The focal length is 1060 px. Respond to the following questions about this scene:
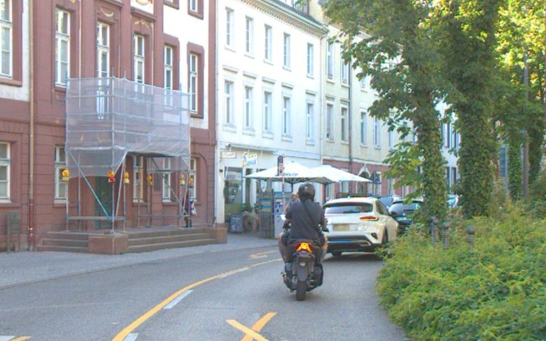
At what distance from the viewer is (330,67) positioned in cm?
6066

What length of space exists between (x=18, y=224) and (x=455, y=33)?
1314 cm

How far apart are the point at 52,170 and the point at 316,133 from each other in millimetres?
27849

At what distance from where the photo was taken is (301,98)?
55513mm

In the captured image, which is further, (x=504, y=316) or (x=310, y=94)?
(x=310, y=94)

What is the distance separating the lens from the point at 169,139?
115ft

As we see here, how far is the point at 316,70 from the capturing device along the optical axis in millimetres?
57890

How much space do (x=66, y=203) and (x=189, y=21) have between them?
11741 mm

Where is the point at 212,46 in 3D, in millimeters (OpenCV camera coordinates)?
(-2522, -4863, 43917)

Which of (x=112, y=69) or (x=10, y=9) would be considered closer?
(x=10, y=9)

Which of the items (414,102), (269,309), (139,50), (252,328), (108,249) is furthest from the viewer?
(139,50)

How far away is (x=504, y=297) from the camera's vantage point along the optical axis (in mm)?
9674

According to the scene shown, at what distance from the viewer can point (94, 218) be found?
106 ft

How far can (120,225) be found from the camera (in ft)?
117

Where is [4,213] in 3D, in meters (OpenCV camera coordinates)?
(-7.54, 1.14, 29.51)

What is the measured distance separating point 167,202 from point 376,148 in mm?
29288

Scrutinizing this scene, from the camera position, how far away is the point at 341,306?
49.5 feet

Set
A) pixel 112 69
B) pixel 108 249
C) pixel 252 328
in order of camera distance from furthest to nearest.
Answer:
pixel 112 69
pixel 108 249
pixel 252 328

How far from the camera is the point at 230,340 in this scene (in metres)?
11.3

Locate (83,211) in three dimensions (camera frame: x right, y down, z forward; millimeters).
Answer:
(-5949, 1212, 32969)

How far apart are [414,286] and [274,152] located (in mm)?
38780

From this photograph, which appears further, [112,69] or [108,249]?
[112,69]

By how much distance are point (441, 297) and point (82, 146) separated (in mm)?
22610
